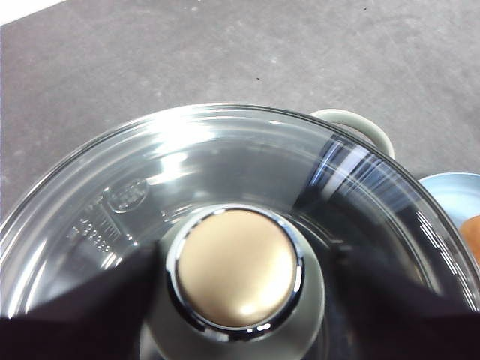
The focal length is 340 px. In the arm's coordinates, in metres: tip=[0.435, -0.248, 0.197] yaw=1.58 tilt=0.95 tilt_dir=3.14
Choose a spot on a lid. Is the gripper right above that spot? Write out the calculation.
Lid: pixel (118, 193)
Spot straight below the gripper: (245, 249)
Offset right in the image: about -0.075 m
Offset up in the image: about 0.058 m
Image right, in the arm's axes = (cos(yaw), sin(yaw)) = (cos(1.58), sin(1.58)) = (-0.009, 1.000)
Image up, in the arm's axes = (-sin(yaw), cos(yaw)) = (-1.000, -0.009)
Move = offset right * image right + offset up * image up = -0.075 * (-0.009, 1.000) + 0.058 * (-1.000, -0.009) = (-0.057, -0.076) m
New position = tip + move = (0.435, -0.248) + (-0.057, -0.076) = (0.378, -0.324) m
Distance to move = sqrt((-0.057)^2 + (-0.076)^2) = 0.095 m
Lined up (within 0.02 m)? 0.095 >= 0.02, so no
